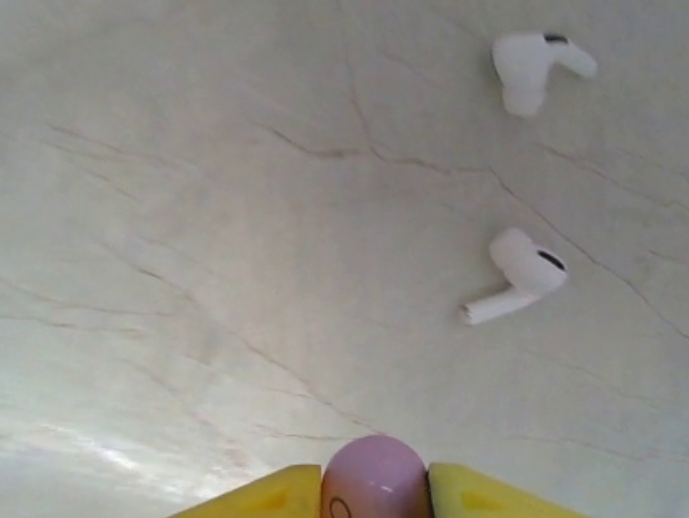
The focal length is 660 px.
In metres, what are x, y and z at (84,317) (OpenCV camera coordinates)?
(-0.070, 0.016, 0.178)

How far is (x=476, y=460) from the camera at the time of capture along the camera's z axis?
0.659 ft

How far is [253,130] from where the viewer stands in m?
0.179

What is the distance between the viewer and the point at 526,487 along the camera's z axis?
8.07 inches

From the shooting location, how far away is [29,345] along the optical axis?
17.7cm

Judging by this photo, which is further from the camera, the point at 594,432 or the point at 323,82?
the point at 594,432

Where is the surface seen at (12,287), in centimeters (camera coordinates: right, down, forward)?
(-8.8, 0.7, 17.4)

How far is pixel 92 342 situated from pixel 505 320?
118 millimetres

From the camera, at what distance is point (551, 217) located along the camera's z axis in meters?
0.195

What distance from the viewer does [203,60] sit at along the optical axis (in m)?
0.174

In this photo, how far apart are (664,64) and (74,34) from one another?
169mm

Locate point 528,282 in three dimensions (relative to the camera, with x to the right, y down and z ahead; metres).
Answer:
(0.052, 0.007, 0.185)

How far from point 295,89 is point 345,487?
4.77 inches

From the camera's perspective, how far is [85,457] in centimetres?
18.3

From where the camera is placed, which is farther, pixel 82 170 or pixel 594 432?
pixel 594 432

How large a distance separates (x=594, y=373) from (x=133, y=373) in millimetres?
139

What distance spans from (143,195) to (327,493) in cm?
11.3

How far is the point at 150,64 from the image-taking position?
0.566 feet

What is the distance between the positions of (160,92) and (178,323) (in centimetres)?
6.3

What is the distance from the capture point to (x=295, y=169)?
0.182m

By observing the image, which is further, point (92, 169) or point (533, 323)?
point (533, 323)
